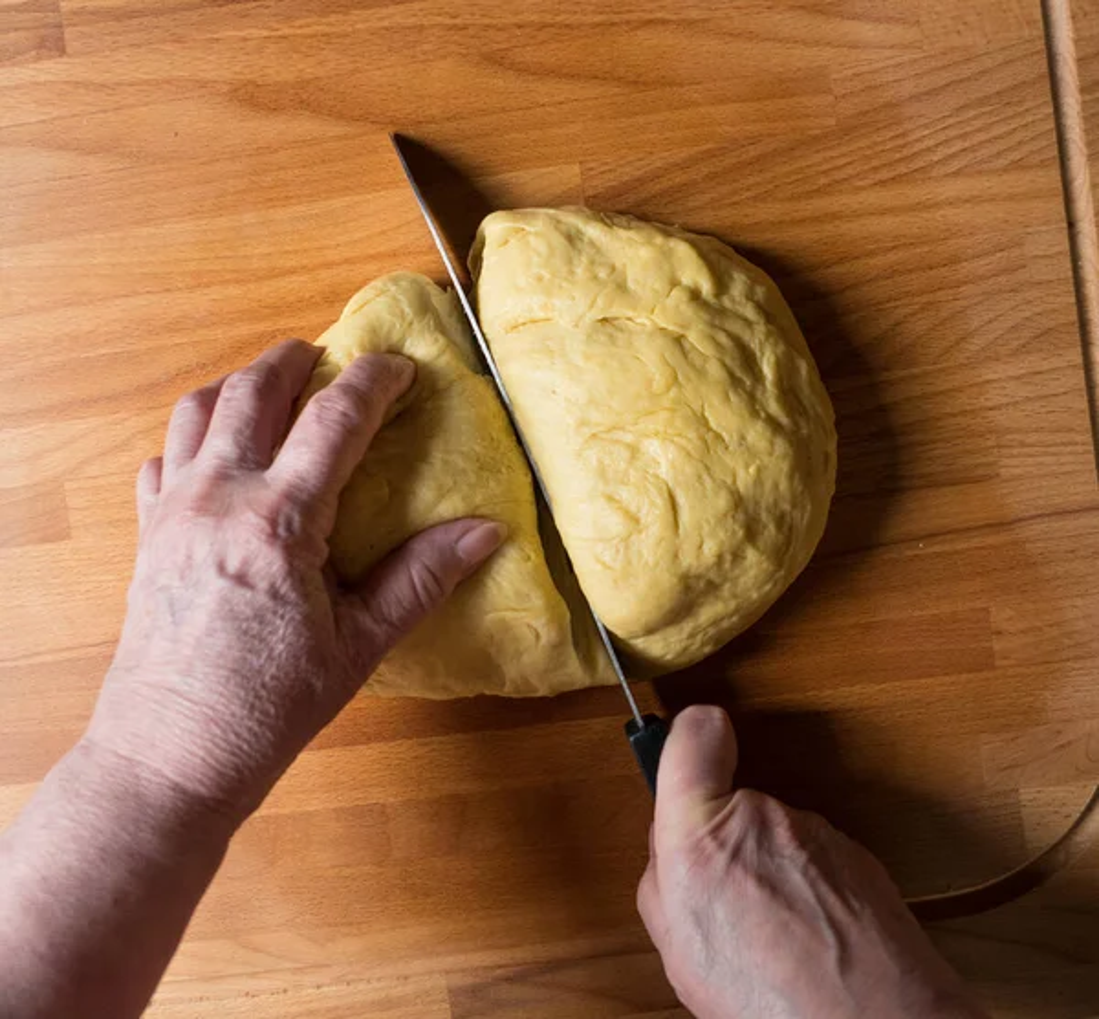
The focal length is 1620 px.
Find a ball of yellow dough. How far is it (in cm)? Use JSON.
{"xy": [662, 418], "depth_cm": 55.4}
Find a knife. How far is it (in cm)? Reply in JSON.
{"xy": [638, 723], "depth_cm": 59.0}
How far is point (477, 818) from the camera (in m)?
0.63
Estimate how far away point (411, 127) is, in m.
0.63
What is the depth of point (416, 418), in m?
0.57
